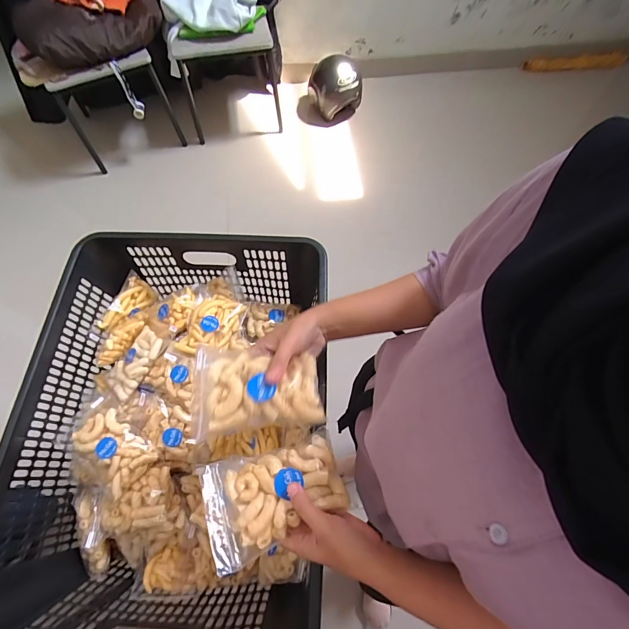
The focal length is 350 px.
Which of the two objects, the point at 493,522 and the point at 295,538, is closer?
the point at 493,522

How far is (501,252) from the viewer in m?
0.27

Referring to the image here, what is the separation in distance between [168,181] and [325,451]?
6.788 ft

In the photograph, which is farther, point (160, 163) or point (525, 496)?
point (160, 163)

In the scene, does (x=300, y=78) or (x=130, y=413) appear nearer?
(x=130, y=413)

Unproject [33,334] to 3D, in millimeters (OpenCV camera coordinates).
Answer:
(-1474, 103, 1860)

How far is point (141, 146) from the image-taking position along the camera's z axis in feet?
6.58

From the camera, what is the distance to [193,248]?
625 millimetres

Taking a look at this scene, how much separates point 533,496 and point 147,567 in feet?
1.94

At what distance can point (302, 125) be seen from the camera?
199.1 cm

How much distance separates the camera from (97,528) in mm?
545

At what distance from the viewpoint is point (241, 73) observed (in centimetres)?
184.3

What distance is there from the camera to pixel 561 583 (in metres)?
0.19

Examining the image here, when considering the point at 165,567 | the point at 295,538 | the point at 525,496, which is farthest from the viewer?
the point at 165,567

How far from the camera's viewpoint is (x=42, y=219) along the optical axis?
202.3cm

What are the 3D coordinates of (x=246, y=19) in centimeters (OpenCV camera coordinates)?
(-29.4, -127.7, 153.5)

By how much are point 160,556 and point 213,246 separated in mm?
506

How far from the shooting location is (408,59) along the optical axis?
201.9 centimetres

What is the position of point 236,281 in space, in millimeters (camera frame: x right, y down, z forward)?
(-154, -66, 704)

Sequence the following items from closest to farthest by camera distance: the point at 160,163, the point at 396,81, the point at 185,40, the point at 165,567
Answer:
the point at 165,567 < the point at 185,40 < the point at 160,163 < the point at 396,81

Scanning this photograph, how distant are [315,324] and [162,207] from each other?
2.08 meters

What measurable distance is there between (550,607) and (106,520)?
1.890 ft

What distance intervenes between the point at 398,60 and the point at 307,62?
20.19 inches
